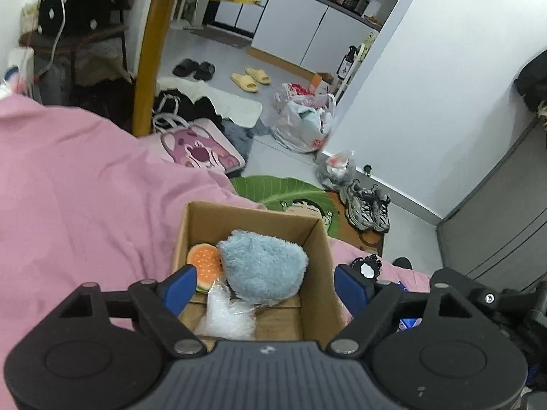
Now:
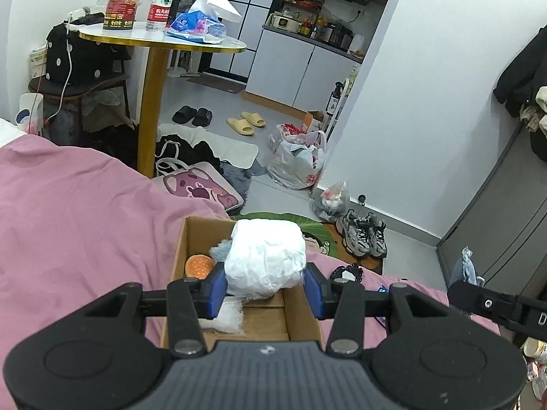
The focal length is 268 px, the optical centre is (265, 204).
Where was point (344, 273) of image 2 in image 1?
[364, 266]
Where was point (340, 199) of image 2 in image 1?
[346, 168]
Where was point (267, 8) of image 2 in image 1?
out of view
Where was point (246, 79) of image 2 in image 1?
[252, 34]
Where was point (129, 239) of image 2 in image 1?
[121, 221]
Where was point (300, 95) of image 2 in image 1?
[309, 55]
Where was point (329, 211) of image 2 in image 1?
[333, 179]
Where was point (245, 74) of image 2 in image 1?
[251, 29]
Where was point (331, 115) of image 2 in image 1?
[342, 79]
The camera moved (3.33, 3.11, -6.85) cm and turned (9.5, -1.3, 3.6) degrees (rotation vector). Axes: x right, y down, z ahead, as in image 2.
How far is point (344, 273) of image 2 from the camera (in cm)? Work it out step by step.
Same point in image 1: (364, 266)
Lens distortion: too large to triangulate
Depth by eye: about 43.5 cm
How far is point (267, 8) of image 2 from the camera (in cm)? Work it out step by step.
Same point in image 1: out of view, so can't triangulate
Depth by eye: about 228.0 cm
